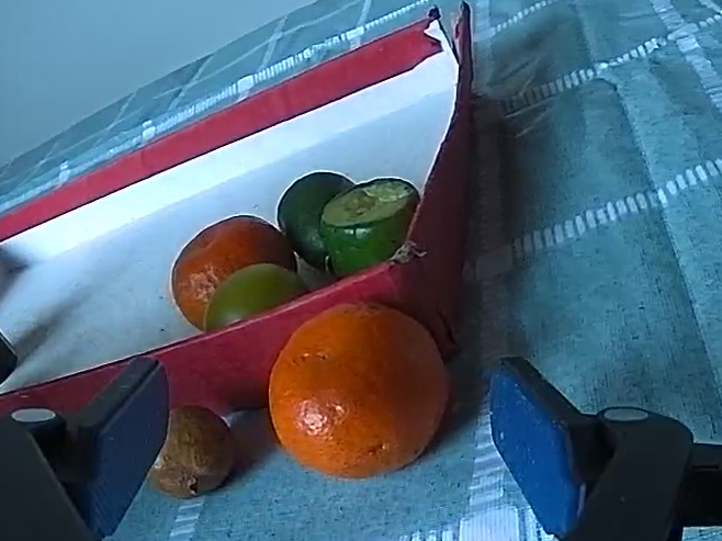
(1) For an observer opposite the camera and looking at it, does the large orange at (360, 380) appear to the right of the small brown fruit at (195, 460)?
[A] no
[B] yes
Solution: [A] no
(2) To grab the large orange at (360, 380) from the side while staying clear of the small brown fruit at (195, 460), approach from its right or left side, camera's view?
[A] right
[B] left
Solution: [A] right
